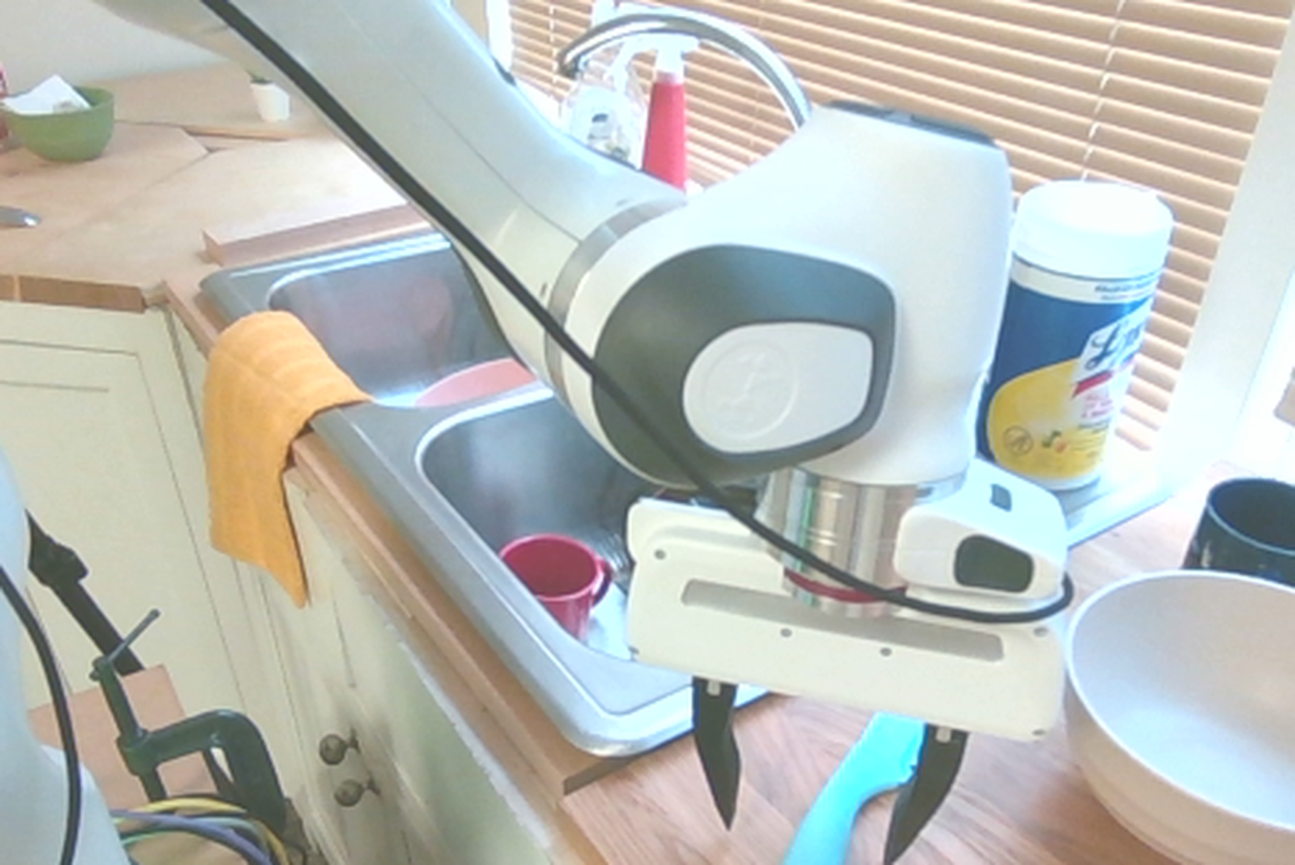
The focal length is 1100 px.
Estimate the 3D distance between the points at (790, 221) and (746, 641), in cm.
20.5
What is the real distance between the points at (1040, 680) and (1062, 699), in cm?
1.3
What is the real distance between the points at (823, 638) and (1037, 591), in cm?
9.7
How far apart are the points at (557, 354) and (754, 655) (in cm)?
18.4
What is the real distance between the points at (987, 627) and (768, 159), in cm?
21.4
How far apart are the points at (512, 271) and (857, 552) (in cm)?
17.7
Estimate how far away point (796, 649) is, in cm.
49.9
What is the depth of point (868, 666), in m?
0.490
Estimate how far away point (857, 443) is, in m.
0.415
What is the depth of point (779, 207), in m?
0.369
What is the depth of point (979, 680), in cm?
47.6
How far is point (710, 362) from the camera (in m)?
0.355
